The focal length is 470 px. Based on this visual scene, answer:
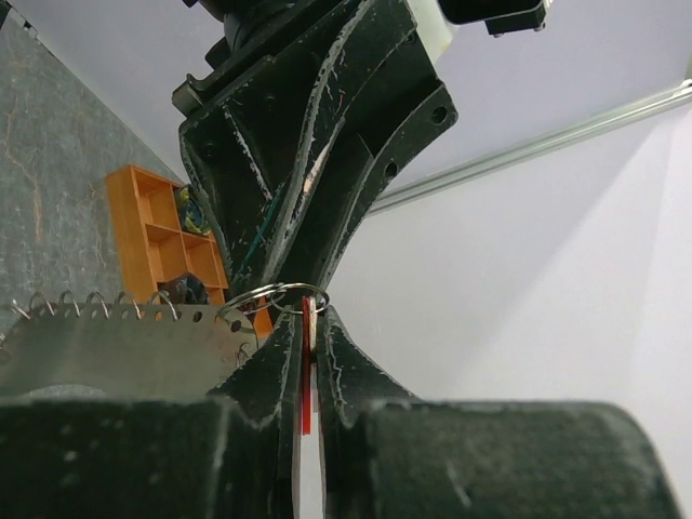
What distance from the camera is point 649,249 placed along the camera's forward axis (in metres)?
0.824

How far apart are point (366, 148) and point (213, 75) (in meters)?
0.069

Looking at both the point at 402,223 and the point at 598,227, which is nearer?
the point at 598,227

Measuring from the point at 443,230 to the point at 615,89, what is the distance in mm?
407

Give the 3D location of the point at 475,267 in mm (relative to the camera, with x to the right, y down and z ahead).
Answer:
(248, 16, 922)

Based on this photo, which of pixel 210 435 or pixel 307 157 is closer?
pixel 210 435

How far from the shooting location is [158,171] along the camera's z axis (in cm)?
78.0

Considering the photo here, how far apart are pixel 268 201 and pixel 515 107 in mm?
865

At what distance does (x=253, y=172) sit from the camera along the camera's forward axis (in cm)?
16.9

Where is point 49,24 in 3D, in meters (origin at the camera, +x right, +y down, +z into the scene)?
(-0.429, -0.340, 0.644)

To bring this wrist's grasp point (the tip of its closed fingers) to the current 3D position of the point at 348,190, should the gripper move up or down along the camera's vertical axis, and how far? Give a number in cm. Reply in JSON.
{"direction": "up", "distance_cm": 4.3}

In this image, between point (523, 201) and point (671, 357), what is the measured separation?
0.365 m

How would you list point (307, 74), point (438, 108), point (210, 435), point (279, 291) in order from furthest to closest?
point (438, 108), point (307, 74), point (279, 291), point (210, 435)

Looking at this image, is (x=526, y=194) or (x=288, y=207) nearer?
(x=288, y=207)

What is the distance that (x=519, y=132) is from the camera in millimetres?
959

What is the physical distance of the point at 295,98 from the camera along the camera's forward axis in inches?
7.04

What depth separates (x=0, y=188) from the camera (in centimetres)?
47.9

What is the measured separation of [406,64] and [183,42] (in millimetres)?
645

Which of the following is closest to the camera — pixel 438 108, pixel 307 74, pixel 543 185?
pixel 307 74

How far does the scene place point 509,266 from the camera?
2.946 ft

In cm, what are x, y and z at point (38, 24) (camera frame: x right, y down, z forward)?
(-44.1, -33.8, 63.7)

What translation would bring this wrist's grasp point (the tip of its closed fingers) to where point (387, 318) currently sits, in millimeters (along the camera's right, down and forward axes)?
(93, 100, 788)

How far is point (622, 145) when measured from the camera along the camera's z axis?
3.032 ft

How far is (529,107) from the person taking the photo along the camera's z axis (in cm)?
91.1

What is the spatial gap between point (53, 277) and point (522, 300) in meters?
0.741

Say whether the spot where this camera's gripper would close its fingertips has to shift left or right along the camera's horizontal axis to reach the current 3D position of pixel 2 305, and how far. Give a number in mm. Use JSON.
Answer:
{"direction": "left", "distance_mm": 330}

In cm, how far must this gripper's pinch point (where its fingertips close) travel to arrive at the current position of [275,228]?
3.0
